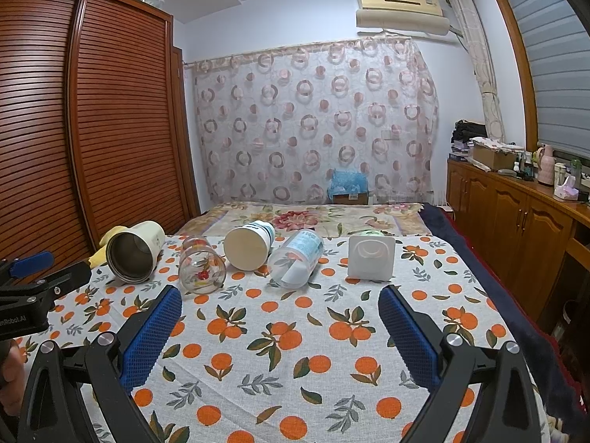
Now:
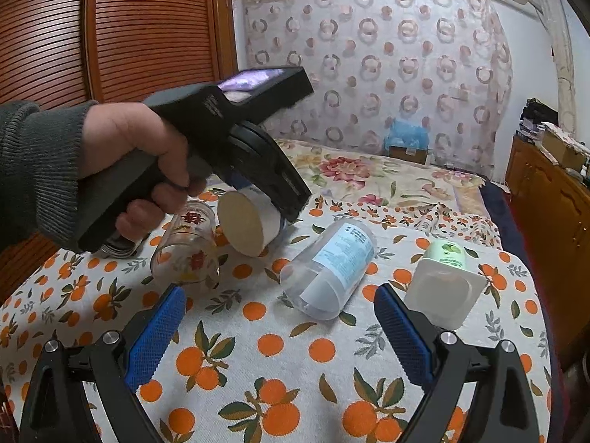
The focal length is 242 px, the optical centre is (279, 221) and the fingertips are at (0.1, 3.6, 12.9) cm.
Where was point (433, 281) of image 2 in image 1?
[360, 249]
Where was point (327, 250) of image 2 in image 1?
[293, 242]
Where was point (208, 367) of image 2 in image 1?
[231, 326]
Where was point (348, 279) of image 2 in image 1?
[309, 255]
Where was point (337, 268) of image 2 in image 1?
[300, 248]
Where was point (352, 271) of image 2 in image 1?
[310, 251]
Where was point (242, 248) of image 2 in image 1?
[238, 264]
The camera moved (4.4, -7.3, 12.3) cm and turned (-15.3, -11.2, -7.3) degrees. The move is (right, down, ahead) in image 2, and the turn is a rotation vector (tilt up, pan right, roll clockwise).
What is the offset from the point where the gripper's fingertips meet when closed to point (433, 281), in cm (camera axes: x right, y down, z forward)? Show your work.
Match in image 1: (360, 249)
Lens distortion: too large to triangulate
Depth ~ 15.9 cm
Right of the camera ~ 12.1 cm
Down from the camera ~ 4.7 cm
Offset = (right, down, depth) - fingertips = (12.1, 4.7, 15.9) - (0.1, 3.6, 12.9) = (12.0, 1.1, 3.0) cm
Is that point where the fingertips would close? no
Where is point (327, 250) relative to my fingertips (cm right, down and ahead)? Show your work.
Match in image 1: (293, 242)
Lens distortion: small
Corrected for the turn = (293, 242) rotated by (15.3, 11.2, 7.3) degrees = (344, 181)
Parallax in y = 181 - 250 = -69 px
Pixels from centre = 181 - 221 = -40 px
Depth = (focal length * move down - pixels from centre * move ahead) / parallax = (242 * (-7.3) - (-40) * 12.3) / (-69) = (-1766.6 - (-492)) / (-69) = -1274.6 / (-69) = 18.5 cm
Right of the camera = (x - centre x) * depth / focal length = (327 - 279) * 18.5 / 242 = 3.7 cm
Down from the camera = (y - centre y) * depth / focal length = (250 - 221) * 18.5 / 242 = 2.2 cm
Offset = (right, down, depth) - fingertips = (3.7, 2.2, 18.5) - (0.1, 3.6, 12.9) = (3.6, -1.4, 5.6) cm
Is that point where the fingertips would close? no
